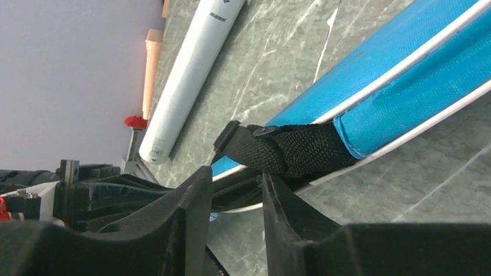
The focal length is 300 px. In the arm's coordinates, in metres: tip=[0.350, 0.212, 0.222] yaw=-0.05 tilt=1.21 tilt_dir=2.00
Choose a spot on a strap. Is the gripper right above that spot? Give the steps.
Strap: pixel (290, 150)
Where the gripper would land: (415, 169)
Gap right in the picture ≈ 0.024 m (measured parallel to the ground, though from here the point appears left of the landing spot)
Gap up in the picture ≈ 0.010 m
Picture right, in the arm's axes = (cos(yaw), sin(yaw)) = (cos(-0.05), sin(-0.05)) = (0.999, -0.050)
Picture up, in the arm's axes = (-sin(yaw), cos(yaw)) = (0.050, 0.999)
Move = gap right × picture right + gap up × picture up = 0.024 × (0.999, -0.050) + 0.010 × (0.050, 0.999) = (0.024, 0.009) m
Goal = tip + move = (0.350, 0.212) + (0.024, 0.009) = (0.374, 0.221) m
Length of the move = √(0.024² + 0.009²) = 0.026 m
Lined up (within 0.02 m)? 0.026 ≥ 0.02, so no
